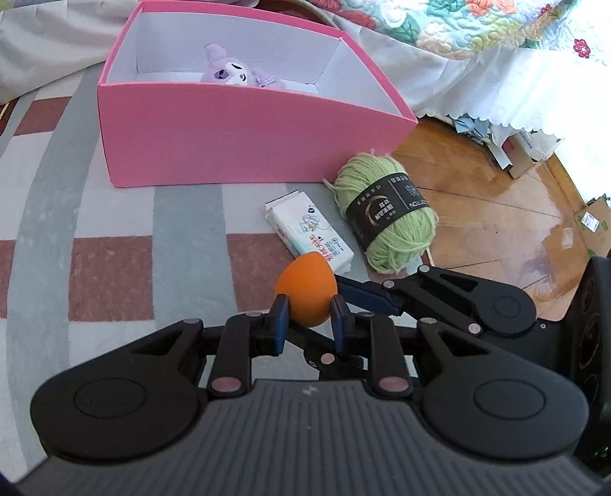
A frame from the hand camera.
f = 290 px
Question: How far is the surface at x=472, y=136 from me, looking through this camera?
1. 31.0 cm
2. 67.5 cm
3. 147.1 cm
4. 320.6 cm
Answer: 2

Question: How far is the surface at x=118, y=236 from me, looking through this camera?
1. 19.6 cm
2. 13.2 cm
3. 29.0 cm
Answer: 1

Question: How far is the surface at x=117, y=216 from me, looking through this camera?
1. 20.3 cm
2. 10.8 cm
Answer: 1

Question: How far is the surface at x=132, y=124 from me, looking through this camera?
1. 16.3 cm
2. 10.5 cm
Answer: 1

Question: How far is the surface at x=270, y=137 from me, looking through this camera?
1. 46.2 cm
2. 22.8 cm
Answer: 2

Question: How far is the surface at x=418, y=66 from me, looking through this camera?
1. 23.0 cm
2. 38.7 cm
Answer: 2

